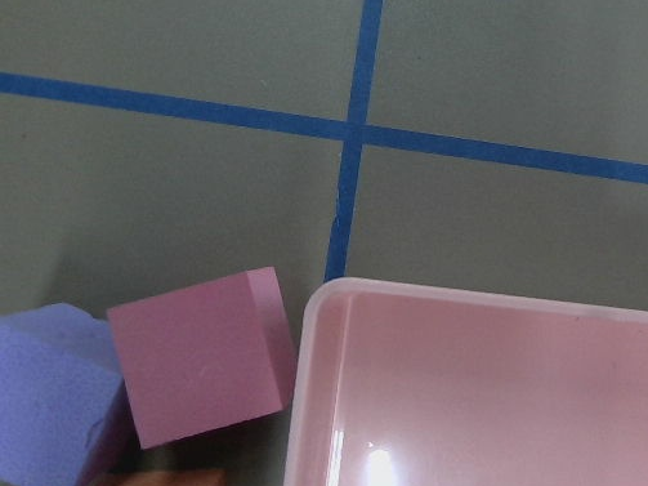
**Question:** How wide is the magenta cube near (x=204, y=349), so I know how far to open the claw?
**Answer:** Roughly 7.2 cm

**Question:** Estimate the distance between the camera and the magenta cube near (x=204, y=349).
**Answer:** Roughly 24.7 cm

